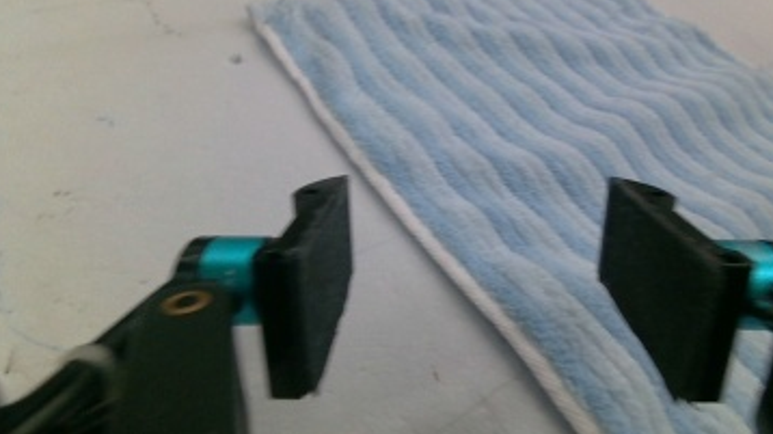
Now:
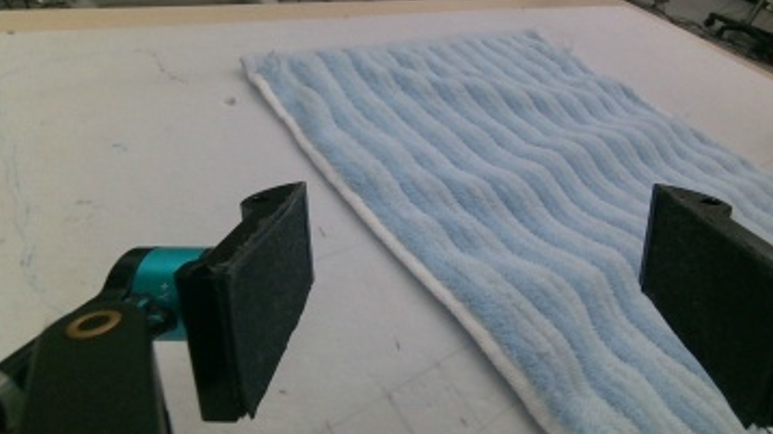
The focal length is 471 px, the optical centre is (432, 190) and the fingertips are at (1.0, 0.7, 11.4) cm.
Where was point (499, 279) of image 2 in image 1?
[560, 290]
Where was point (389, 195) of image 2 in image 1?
[423, 177]
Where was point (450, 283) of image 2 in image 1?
[498, 295]
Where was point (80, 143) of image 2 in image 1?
[60, 117]
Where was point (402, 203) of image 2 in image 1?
[438, 187]
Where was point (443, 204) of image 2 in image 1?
[488, 187]
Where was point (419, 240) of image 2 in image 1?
[460, 237]
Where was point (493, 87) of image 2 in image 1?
[543, 35]
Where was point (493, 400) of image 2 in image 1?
out of view
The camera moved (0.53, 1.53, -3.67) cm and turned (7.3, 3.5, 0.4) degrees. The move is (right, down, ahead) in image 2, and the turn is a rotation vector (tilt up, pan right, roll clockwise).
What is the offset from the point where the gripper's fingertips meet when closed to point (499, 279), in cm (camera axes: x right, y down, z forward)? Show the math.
Match in image 1: (560, 290)
Lens distortion: small
With the camera's turn undone = (560, 290) rotated by (-7.3, -3.5, -0.4) degrees = (534, 352)
Parallax in y = 352 - 279 = 73 px
Pixels from centre = 352 - 190 = 162 px
Depth = (focal length × move down - pixels from centre × move ahead) / parallax = (471 × 1.53 - 162 × (-3.67)) / 73 = (720.63 - (-594.54)) / 73 = 1315.17 / 73 = 18.0 cm
Right of the camera = (x - centre x) × depth / focal length = (499 - 432) × 18.0 / 471 = 2.6 cm
Down from the camera = (y - centre y) × depth / focal length = (279 - 190) × 18.0 / 471 = 3.4 cm
Offset = (right, down, depth) - fingertips = (2.6, 3.4, 18.0) - (1.0, 0.7, 11.4) = (1.6, 2.7, 6.6) cm
Between the fingers? no
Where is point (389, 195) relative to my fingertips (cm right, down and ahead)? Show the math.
Match in image 1: (423, 177)
Lens distortion: small
With the camera's turn undone = (423, 177) rotated by (-7.3, -3.5, -0.4) degrees = (394, 237)
Parallax in y = 237 - 195 = 42 px
Pixels from centre = 237 - 190 = 47 px
Depth = (focal length × move down - pixels from centre × move ahead) / parallax = (471 × 1.53 - 47 × (-3.67)) / 42 = (720.63 - (-172.49)) / 42 = 893.12 / 42 = 21.3 cm
Right of the camera = (x - centre x) × depth / focal length = (389 - 432) × 21.3 / 471 = -1.9 cm
Down from the camera = (y - centre y) × depth / focal length = (195 - 190) × 21.3 / 471 = 0.2 cm
Offset = (right, down, depth) - fingertips = (-1.9, 0.2, 21.3) - (1.0, 0.7, 11.4) = (-2.9, -0.5, 9.9) cm
Between the fingers? no
